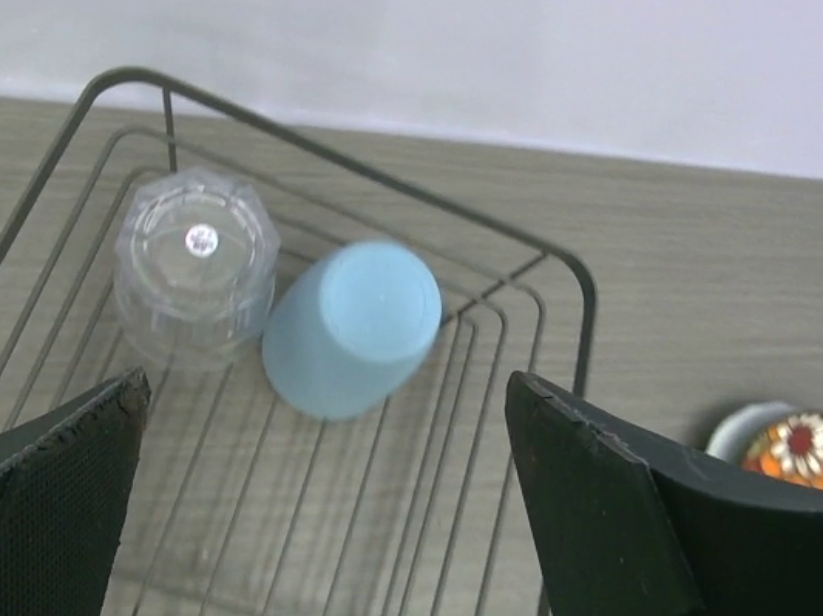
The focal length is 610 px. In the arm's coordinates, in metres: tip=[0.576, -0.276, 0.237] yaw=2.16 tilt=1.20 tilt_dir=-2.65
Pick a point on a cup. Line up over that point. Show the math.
Cup: pixel (351, 332)
Where the gripper would land: (251, 454)
Error right in the image ~ 0.026 m
Error up in the image ~ 0.038 m
Image right, in the arm's axes = (cos(yaw), sin(yaw)) = (cos(2.16), sin(2.16)) = (-0.556, 0.831)
Image up, in the arm's axes = (-sin(yaw), cos(yaw)) = (-0.831, -0.556)
Move = error right * image right + error up * image up = 0.026 * (-0.556, 0.831) + 0.038 * (-0.831, -0.556) = (-0.046, 0.000) m
New position = tip + move = (0.576, -0.276) + (-0.046, 0.000) = (0.530, -0.276) m
Length of the move = sqrt((-0.046)**2 + 0.000**2) = 0.046 m
Lined up before the move (within 0.02 m)? 0.046 >= 0.02, so no
